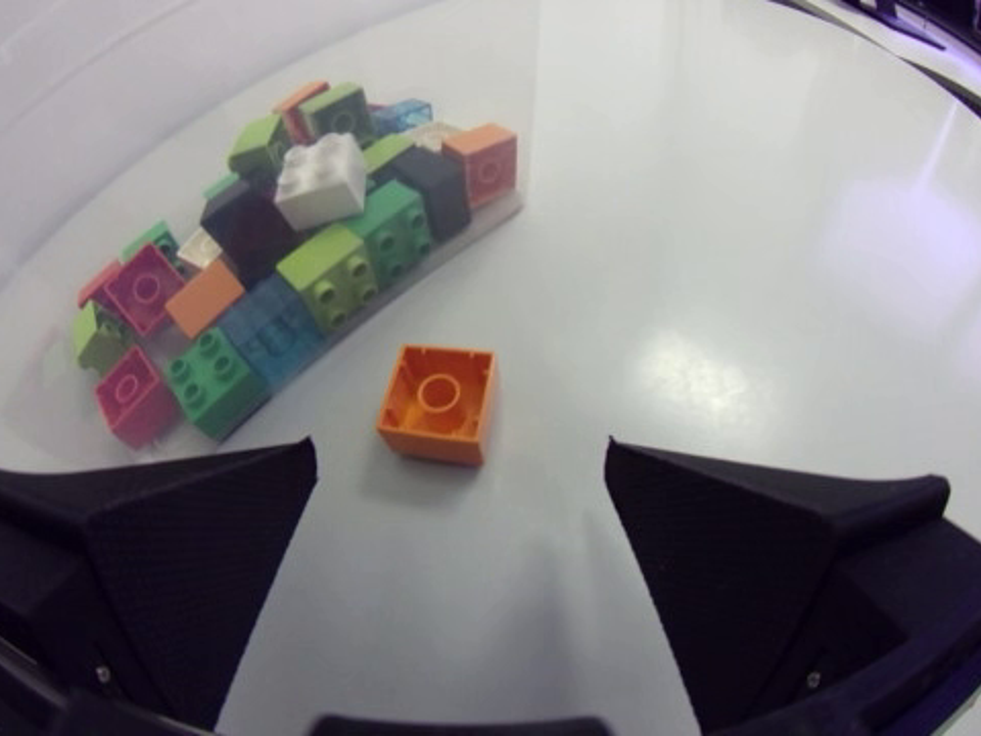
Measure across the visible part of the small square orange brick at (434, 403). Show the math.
Actual size ≈ 3.5 cm
Opposite edges: (428, 458), (441, 349)
Apparent size = √((441 − 428)² + (458 − 349)²) = 110 px
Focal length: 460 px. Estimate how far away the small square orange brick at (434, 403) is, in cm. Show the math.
Depth = focal length × actual size / apparent size = 460 × 3.5 / 110 = 14.6 cm
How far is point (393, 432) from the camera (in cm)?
13.4
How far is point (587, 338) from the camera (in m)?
0.170
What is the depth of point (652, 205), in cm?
21.1
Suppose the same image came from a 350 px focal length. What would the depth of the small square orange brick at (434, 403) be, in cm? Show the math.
Depth = focal length × actual size / apparent size = 350 × 3.5 / 110 = 11.1 cm
